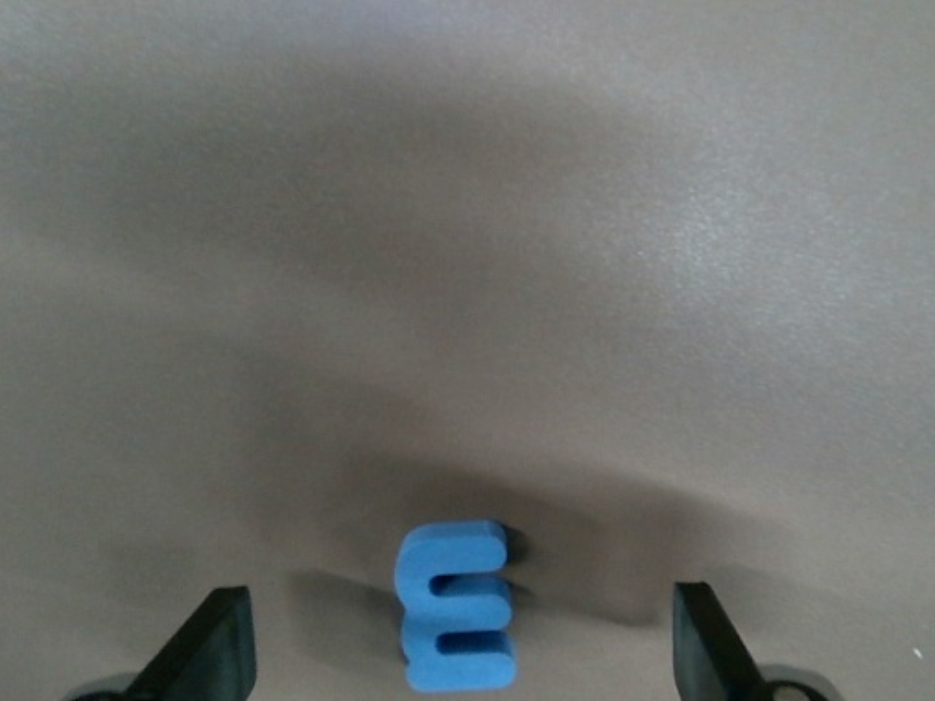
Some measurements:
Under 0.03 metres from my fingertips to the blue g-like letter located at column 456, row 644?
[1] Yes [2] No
[1] Yes
